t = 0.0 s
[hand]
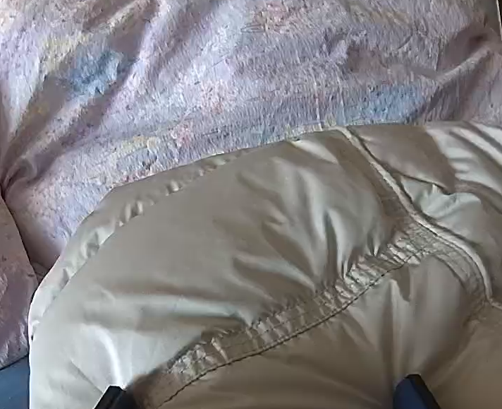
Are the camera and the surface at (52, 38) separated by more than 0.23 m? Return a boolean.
True
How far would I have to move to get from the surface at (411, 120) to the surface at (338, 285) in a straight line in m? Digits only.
0.299
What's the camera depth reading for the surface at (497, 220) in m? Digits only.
0.138
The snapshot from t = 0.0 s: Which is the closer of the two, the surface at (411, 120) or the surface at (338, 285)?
surface at (338, 285)
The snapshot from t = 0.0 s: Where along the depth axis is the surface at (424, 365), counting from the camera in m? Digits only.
0.110
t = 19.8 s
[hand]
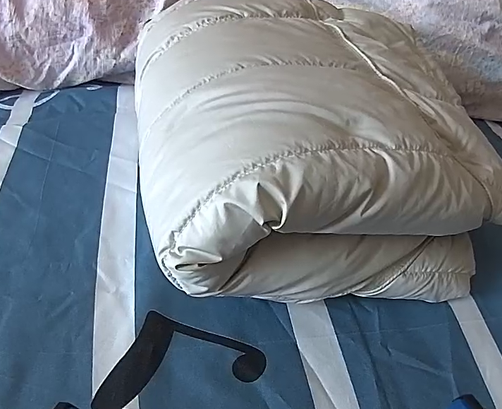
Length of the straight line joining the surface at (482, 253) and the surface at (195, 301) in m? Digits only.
0.267
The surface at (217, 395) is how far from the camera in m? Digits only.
0.238
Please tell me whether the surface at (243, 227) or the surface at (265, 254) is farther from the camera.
surface at (265, 254)
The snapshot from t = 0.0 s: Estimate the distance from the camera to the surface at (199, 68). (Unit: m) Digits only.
0.359
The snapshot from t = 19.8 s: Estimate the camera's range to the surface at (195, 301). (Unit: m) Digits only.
0.289
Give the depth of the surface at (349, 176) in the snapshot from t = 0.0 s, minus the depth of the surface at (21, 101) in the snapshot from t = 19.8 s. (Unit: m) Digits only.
-0.323
